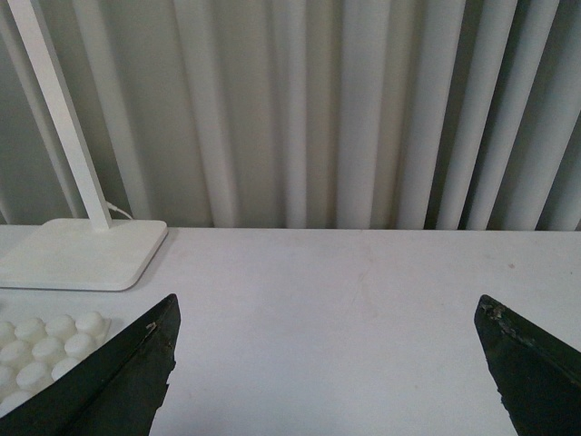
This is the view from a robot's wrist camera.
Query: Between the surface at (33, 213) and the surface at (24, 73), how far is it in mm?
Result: 284 mm
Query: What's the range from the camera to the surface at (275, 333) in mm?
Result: 413 mm
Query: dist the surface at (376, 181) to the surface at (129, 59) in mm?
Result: 431 mm
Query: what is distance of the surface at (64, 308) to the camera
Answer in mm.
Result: 454 mm
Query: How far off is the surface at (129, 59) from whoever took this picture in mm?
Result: 540 mm
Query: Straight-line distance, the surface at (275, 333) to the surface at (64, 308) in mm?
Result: 273 mm
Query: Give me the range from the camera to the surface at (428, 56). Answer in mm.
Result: 497 mm
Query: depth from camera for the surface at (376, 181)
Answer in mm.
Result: 611 mm
